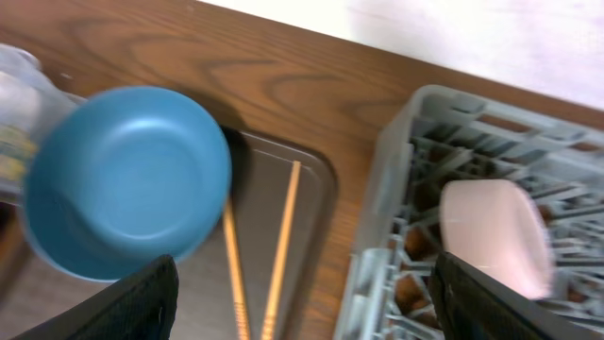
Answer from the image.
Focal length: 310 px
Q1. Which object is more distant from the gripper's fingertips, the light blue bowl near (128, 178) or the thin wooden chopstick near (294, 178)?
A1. the light blue bowl

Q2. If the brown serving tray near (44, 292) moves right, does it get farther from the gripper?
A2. no

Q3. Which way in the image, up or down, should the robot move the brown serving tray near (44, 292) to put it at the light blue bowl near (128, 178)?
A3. up

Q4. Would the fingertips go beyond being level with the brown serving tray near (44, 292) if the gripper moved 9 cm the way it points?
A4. no

